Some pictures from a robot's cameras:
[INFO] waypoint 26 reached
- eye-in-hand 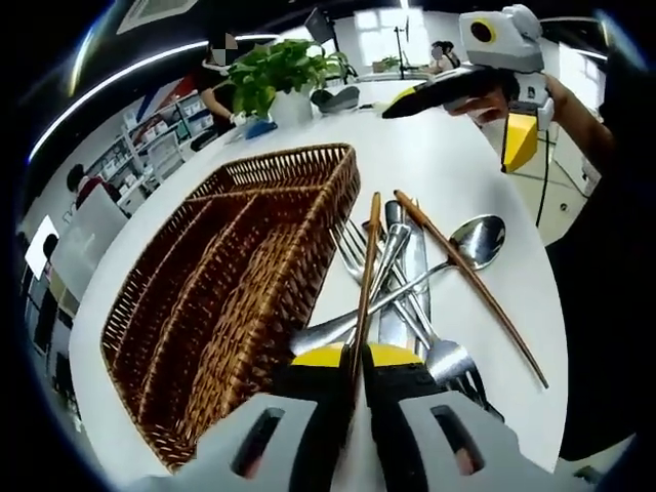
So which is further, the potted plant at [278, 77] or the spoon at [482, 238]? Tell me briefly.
Farther: the potted plant
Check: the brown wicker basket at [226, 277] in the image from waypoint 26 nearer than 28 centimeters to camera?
yes
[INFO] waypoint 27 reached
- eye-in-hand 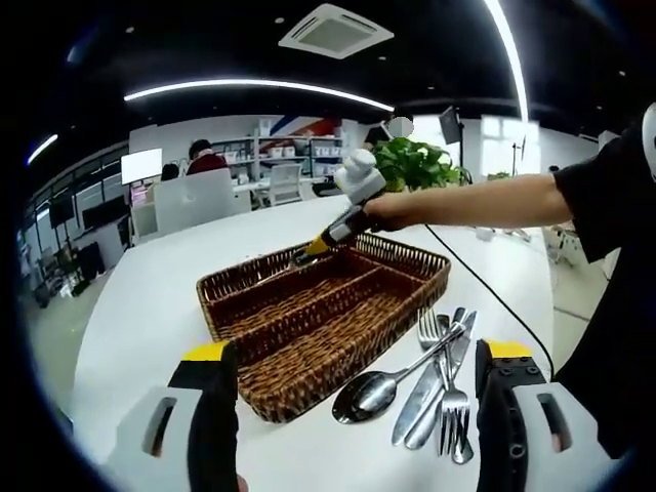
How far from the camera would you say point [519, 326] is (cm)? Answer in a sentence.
That's 23.3 centimeters.
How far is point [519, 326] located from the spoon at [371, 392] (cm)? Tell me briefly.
23.9 centimeters or so.
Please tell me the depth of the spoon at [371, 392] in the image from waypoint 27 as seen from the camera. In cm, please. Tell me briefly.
Depth: 17.2 centimeters.
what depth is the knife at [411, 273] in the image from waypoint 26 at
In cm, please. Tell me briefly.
Approximately 16.6 centimeters.
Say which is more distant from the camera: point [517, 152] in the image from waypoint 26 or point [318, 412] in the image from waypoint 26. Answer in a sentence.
I'd go with point [517, 152] in the image from waypoint 26.
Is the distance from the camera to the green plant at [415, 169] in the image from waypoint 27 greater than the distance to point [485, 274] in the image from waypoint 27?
yes
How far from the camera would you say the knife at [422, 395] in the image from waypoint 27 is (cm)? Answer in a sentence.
That's 17.1 centimeters.
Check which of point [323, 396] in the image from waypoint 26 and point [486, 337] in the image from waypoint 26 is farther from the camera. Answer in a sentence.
Point [486, 337] in the image from waypoint 26 is farther.
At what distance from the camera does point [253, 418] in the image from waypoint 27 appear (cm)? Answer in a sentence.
It's about 14.4 centimeters away.
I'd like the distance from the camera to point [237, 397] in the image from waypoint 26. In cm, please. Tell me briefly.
Looks like 8.2 centimeters.
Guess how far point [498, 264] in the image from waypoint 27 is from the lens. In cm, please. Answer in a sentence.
Its depth is about 41.5 centimeters.
